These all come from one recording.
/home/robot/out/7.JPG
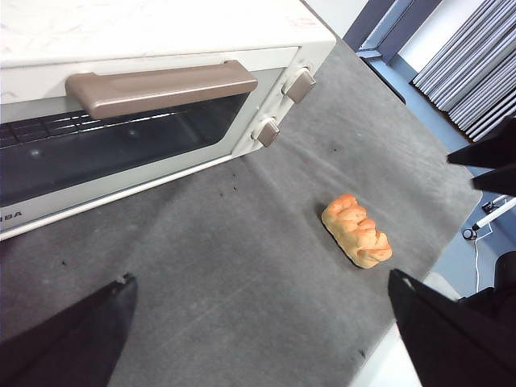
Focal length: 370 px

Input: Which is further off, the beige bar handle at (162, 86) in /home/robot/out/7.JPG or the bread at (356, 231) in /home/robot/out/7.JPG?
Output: The bread sits farther back.
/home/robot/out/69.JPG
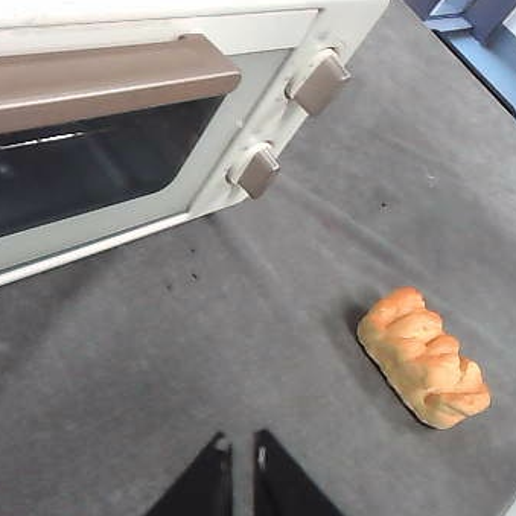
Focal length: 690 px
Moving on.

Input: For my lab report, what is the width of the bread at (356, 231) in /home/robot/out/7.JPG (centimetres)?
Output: Maybe 5.8 cm.
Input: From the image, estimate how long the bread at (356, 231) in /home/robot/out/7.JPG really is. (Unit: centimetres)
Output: It comes to about 10.1 cm.
